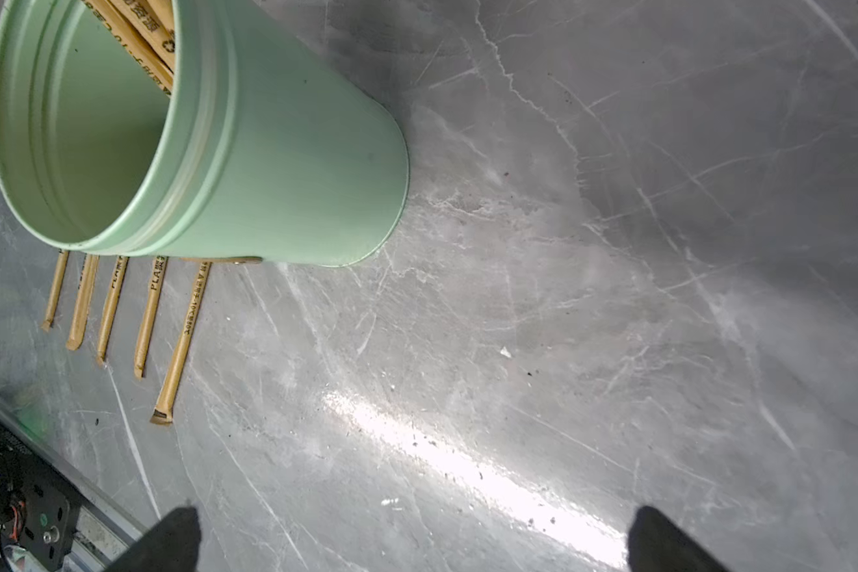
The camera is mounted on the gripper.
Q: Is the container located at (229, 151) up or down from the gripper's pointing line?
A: Up.
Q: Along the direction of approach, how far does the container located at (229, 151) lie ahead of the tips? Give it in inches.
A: 3.2 in.
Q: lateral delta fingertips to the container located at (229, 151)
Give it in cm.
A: 5.6 cm to the left.
